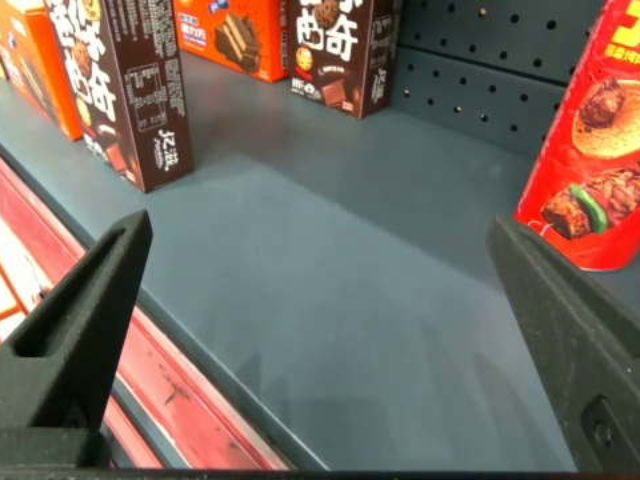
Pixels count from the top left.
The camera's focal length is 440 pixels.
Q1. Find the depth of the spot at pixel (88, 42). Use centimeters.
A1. Approximately 26.7 cm

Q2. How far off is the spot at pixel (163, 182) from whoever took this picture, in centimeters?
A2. Approximately 30.4 cm

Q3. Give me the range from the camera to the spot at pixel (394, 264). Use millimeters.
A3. Approximately 245 mm

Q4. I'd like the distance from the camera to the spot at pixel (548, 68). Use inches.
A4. Approximately 12.6 in

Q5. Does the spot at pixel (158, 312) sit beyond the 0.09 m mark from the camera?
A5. Yes

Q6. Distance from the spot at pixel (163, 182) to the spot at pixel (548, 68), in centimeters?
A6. Approximately 28.7 cm

